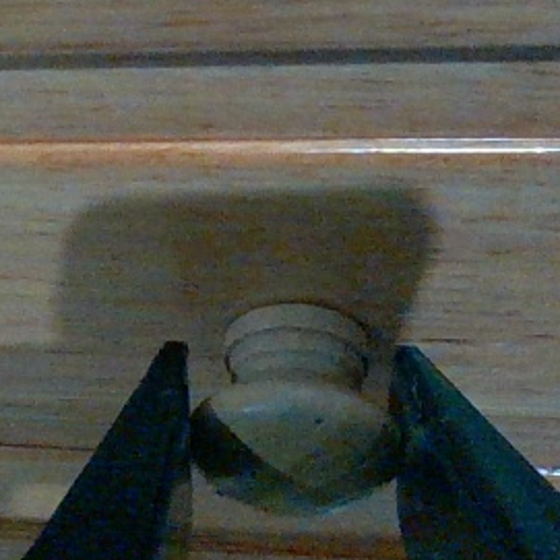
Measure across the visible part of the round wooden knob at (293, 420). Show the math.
True span ≈ 2.3 cm
Endpoints: (282, 302), (302, 512)
Apparent span = √((302 - 282)² + (512 - 302)²) = 211 px
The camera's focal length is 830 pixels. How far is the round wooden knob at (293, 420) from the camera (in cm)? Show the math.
Depth = focal length × true span / apparent span = 830 × 2.3 / 211 = 9.0 cm
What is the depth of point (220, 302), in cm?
9.9
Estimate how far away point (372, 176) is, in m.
0.082
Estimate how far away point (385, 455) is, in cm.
8.9
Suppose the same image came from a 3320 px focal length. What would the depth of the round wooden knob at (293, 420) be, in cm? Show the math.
Depth = focal length × true span / apparent span = 3320 × 2.3 / 211 = 36.2 cm
